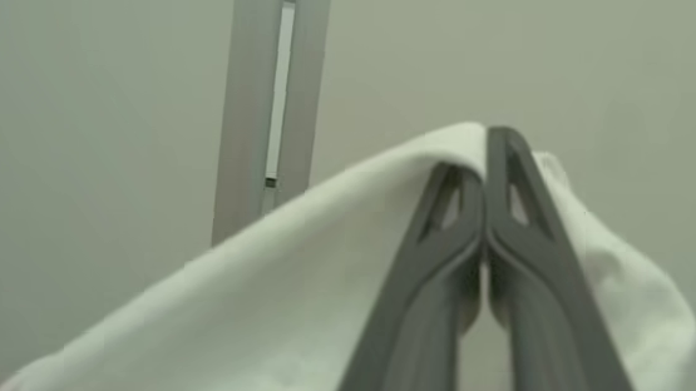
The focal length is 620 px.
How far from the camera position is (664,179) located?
0.418 metres

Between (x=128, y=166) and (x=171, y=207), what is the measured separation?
0.142 feet

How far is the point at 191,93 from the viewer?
47.0 cm

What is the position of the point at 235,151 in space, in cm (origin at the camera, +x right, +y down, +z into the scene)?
(-8.1, -3.4, 47.8)

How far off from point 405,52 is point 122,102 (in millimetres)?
210

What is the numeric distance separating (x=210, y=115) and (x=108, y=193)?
98 millimetres

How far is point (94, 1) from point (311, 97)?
16.8cm

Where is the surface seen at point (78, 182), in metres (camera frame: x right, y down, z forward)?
(-0.196, -0.012, 0.502)

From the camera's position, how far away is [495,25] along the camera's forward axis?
1.346 ft

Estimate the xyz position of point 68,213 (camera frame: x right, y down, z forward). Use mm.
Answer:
(-205, 11, 510)

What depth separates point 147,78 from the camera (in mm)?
472

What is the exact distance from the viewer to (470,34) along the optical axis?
0.416m

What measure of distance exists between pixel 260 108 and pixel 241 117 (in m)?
0.016

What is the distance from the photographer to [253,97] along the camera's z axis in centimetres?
46.3

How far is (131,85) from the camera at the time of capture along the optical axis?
475 mm

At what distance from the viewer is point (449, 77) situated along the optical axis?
428 millimetres

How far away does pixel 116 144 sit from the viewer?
1.606ft
